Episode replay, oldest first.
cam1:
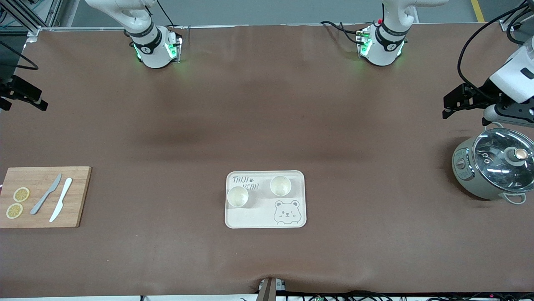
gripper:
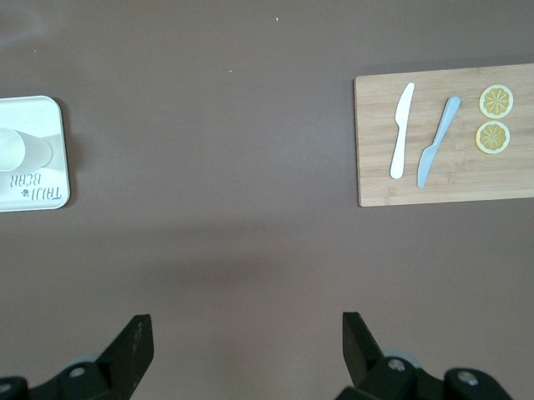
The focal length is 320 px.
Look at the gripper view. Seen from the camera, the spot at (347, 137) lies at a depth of 604 mm.
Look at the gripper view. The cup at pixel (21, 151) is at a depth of 556 mm.
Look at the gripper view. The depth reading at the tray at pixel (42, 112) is 628 mm.
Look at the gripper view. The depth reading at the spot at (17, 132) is 554 mm.
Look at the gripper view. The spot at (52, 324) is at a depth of 666 mm.
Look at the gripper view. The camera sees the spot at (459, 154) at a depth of 581 mm.
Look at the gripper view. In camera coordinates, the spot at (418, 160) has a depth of 587 mm.
